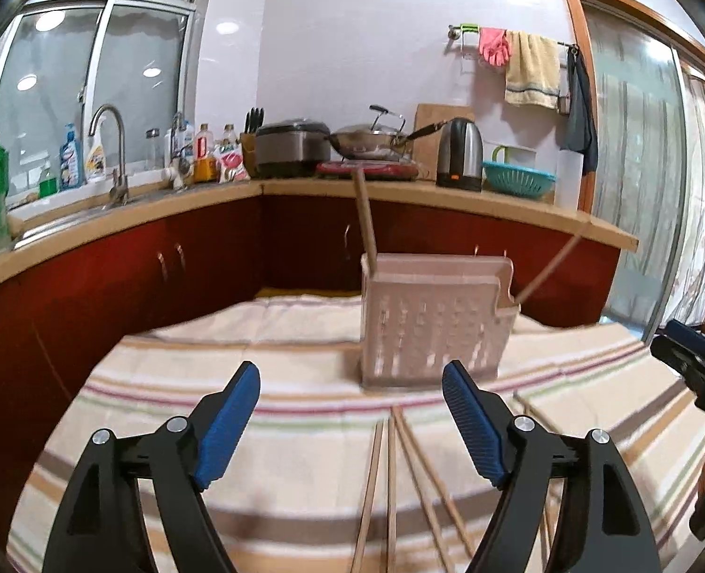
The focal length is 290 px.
| estimated depth of the spot at pixel 162,113 (inches) | 40.4 |
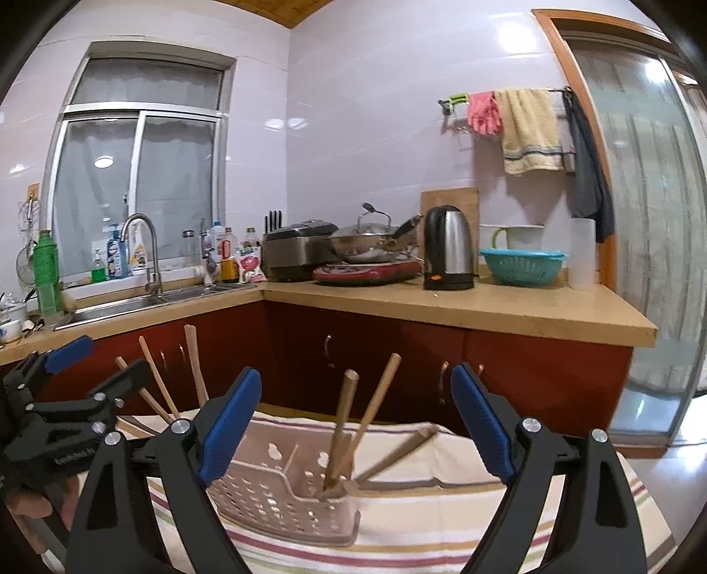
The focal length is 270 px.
| estimated depth of the spot at pixel 506,272 (inches) | 28.4 |
